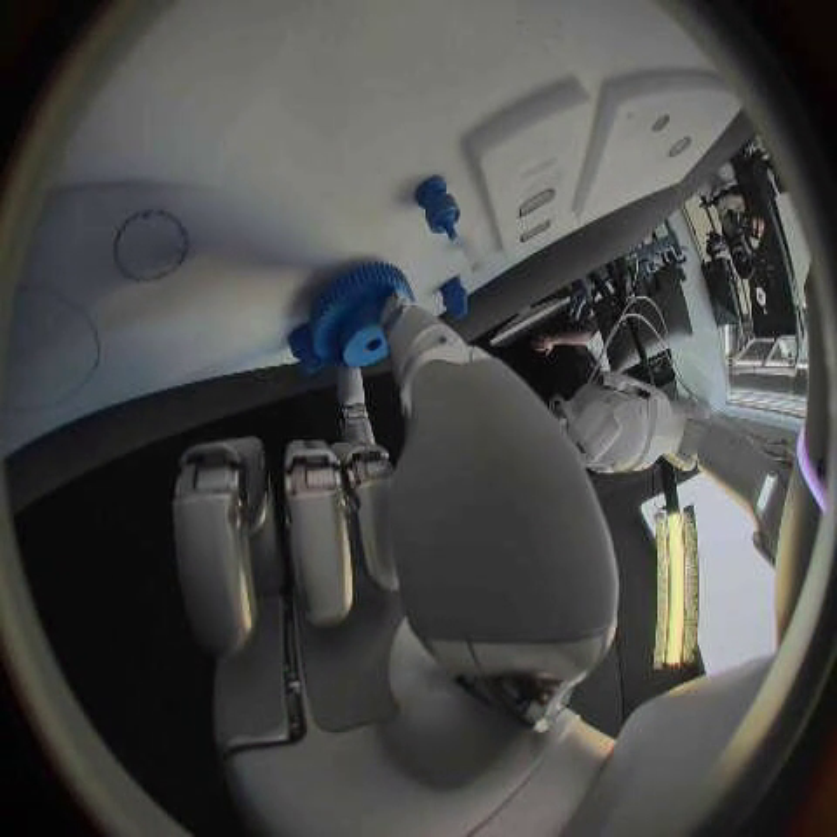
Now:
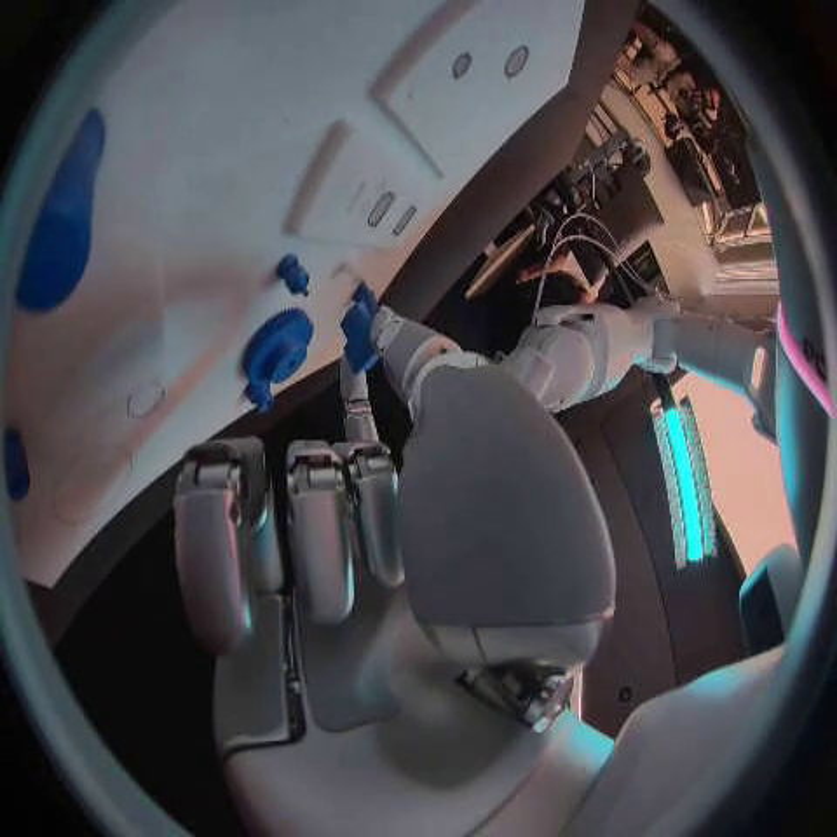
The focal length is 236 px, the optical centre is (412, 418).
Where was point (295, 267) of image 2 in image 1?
[443, 196]
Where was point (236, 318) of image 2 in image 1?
[346, 210]
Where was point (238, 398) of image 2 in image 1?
[280, 337]
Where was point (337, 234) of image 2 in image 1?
[497, 196]
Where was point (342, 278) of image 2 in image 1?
[455, 253]
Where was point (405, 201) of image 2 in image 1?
[548, 211]
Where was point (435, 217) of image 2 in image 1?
[541, 246]
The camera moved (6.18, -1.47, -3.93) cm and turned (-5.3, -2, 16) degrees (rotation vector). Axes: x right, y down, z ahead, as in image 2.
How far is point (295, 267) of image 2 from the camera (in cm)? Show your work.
Same point in image 1: (443, 196)
Lens distortion: too large to triangulate
Depth ~ 11.3 cm
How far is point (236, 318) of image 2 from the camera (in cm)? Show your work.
Same point in image 1: (346, 210)
Lens distortion: too large to triangulate
Depth ~ 11.0 cm
